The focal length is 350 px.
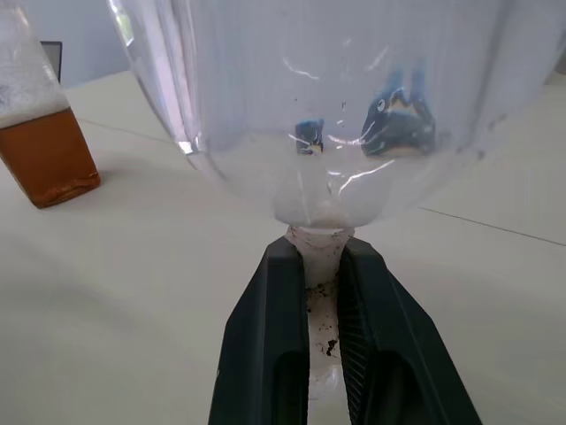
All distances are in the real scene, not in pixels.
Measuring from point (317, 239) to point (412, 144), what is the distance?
0.028 metres

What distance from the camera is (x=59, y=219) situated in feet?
0.891

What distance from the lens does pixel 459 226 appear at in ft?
0.670

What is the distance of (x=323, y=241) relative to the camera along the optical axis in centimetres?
7.8

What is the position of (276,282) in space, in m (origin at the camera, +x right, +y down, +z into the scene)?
(0.000, 0.015, 0.069)

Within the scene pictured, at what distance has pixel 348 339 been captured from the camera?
72 millimetres

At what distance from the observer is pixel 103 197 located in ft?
0.951

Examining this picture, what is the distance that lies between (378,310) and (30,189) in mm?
294

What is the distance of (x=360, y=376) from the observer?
66 mm

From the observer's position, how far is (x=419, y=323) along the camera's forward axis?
0.065 metres

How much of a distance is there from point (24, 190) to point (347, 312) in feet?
0.946

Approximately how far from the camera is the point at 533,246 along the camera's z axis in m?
0.185

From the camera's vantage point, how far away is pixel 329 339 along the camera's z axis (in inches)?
3.44

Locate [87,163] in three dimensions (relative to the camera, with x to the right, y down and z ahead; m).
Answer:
(-0.158, -0.037, 0.296)

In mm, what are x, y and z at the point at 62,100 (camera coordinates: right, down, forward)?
(-165, -84, 274)

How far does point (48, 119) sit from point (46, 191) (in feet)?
0.185
